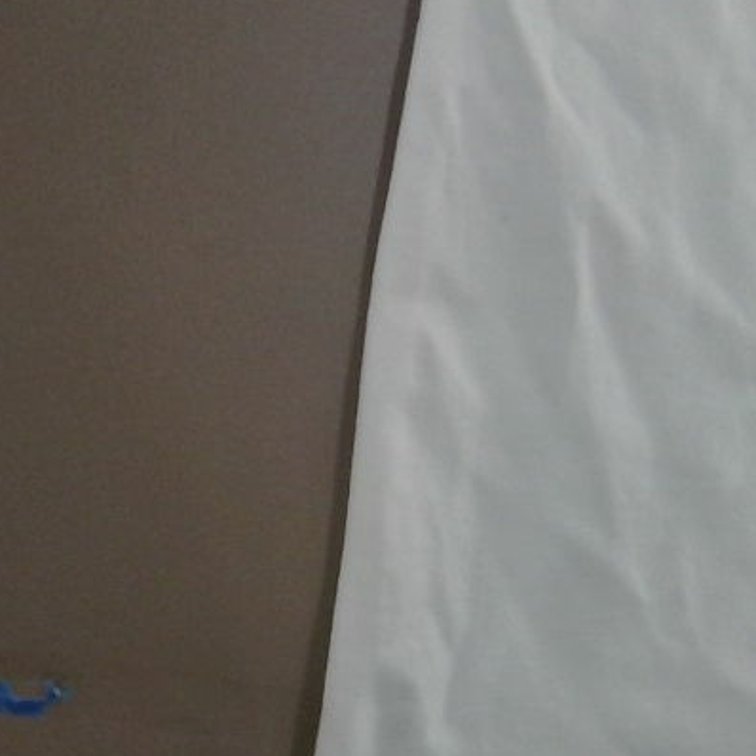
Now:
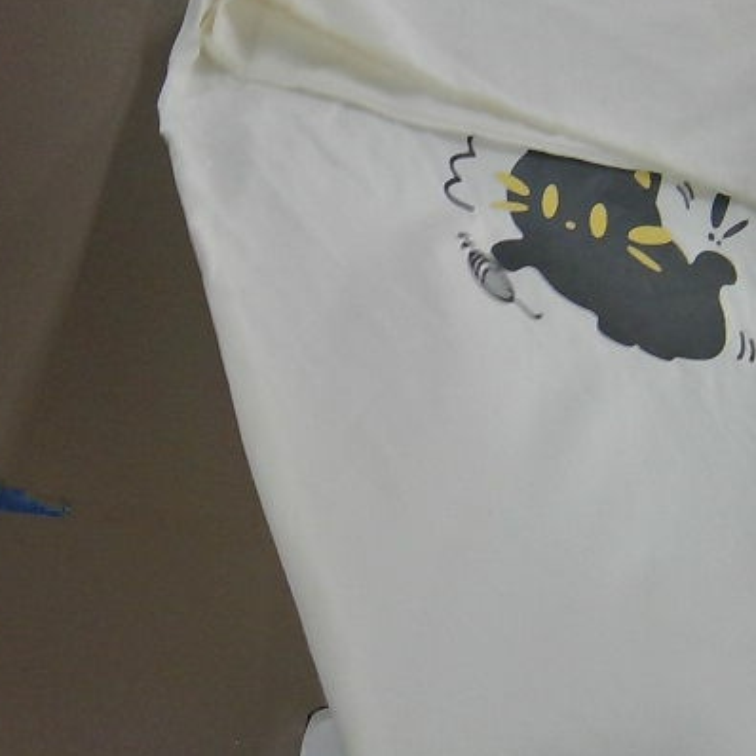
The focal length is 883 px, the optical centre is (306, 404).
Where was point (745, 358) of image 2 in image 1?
out of view
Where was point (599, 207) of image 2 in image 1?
out of view
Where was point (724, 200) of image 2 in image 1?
out of view
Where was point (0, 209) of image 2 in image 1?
out of view
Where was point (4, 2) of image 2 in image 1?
out of view
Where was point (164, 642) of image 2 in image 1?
out of view
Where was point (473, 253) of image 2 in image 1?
out of view
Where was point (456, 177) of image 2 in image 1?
out of view
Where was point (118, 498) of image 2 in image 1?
[196, 664]
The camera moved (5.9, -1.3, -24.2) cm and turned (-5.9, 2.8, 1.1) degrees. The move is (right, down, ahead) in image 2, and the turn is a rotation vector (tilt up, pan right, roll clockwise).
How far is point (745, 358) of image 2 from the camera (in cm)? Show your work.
Same point in image 1: out of view, so can't triangulate
Depth by eye ~ 44.0 cm
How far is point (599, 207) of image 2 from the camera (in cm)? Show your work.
Same point in image 1: out of view, so can't triangulate
Depth by eye ~ 43.5 cm
